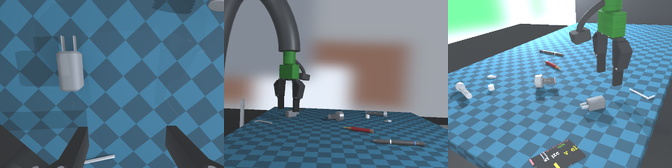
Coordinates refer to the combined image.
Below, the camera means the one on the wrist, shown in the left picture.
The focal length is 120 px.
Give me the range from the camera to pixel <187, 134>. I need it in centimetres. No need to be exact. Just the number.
17
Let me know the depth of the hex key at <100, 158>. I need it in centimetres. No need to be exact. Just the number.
17
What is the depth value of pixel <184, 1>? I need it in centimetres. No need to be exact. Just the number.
14
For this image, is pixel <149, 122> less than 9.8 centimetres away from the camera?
No
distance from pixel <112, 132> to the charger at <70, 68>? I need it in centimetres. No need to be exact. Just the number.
10
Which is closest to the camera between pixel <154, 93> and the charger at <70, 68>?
charger at <70, 68>
